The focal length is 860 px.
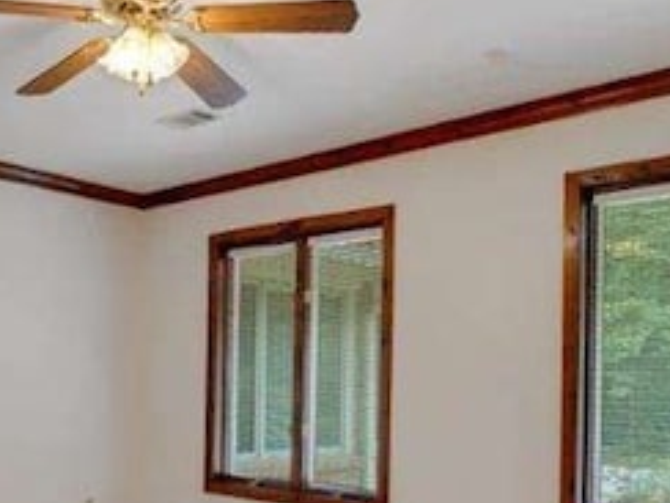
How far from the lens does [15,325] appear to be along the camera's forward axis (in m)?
5.14

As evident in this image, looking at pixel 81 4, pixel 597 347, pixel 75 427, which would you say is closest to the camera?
pixel 81 4

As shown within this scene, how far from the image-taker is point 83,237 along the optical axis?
5.68 m

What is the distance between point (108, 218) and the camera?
5878 mm

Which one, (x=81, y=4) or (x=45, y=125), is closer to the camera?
(x=81, y=4)

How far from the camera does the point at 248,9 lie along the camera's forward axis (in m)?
2.58

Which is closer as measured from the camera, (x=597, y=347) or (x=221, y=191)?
(x=597, y=347)

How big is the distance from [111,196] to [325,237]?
5.27 ft

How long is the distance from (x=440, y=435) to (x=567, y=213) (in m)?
1.22

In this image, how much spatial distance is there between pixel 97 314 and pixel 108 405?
2.07 feet

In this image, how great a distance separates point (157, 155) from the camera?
508cm

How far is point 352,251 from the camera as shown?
17.0 feet

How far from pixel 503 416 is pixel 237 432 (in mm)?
1929

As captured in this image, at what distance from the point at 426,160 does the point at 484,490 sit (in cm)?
172

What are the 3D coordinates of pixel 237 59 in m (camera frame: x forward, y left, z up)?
(3.67, 0.42, 0.78)

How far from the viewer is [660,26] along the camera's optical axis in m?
3.62

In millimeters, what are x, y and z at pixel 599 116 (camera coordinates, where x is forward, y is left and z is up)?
(4293, -1141, 568)

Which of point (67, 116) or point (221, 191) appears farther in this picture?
point (221, 191)

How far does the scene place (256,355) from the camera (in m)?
5.58

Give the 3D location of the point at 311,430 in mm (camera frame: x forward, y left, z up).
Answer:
(5166, 146, -1082)

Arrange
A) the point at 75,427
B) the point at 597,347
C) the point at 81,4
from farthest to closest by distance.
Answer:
1. the point at 75,427
2. the point at 597,347
3. the point at 81,4

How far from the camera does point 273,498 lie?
5081 mm

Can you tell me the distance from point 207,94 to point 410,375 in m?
2.06
